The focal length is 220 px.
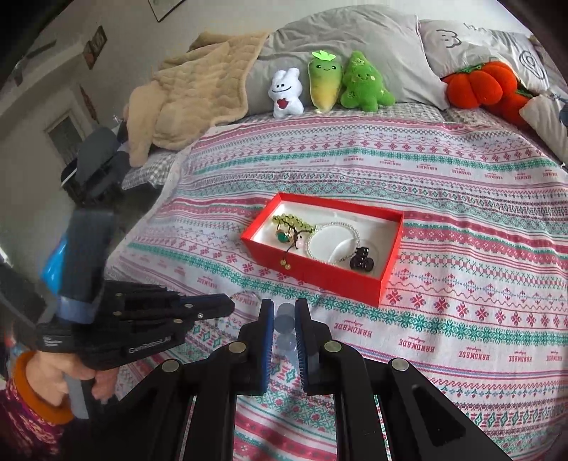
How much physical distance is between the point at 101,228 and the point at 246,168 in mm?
428

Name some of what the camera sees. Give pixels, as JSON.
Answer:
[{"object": "pale blue bead bracelet", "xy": [284, 325]}]

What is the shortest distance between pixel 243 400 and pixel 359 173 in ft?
1.243

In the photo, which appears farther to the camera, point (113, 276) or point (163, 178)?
point (163, 178)

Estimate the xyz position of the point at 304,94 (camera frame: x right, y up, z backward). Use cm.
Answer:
(6.3, 51.3, -58.9)

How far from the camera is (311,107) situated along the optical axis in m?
0.610

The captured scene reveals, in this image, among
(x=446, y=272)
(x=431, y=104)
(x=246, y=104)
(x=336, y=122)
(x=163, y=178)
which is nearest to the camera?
(x=446, y=272)

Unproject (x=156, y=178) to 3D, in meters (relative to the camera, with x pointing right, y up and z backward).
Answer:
(-0.593, 0.326, -0.842)

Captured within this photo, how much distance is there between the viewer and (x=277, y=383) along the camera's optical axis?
0.191 metres

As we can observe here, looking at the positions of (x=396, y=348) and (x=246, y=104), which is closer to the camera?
(x=396, y=348)

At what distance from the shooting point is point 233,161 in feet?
1.748

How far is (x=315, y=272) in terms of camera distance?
0.759 ft

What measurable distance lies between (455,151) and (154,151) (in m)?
1.312

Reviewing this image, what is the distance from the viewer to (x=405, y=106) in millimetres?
508

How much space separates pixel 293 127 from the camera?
1.594ft

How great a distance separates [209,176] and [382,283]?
47.0 cm

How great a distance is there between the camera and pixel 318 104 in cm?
56.5

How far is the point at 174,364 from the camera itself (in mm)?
65
